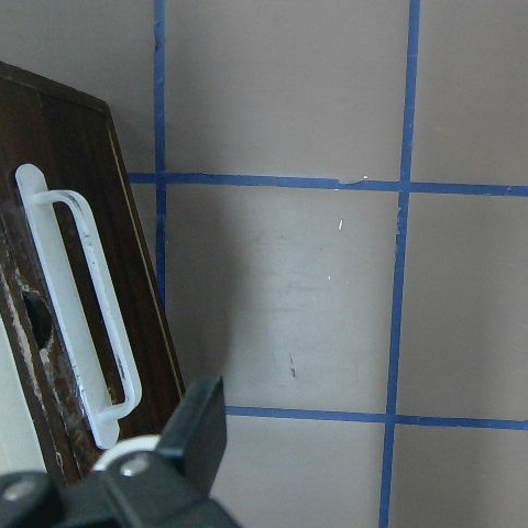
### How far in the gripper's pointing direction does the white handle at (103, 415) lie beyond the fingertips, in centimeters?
17.7

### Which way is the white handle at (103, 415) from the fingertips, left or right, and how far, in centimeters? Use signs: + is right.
-18.1

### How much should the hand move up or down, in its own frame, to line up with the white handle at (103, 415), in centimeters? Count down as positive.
10.8

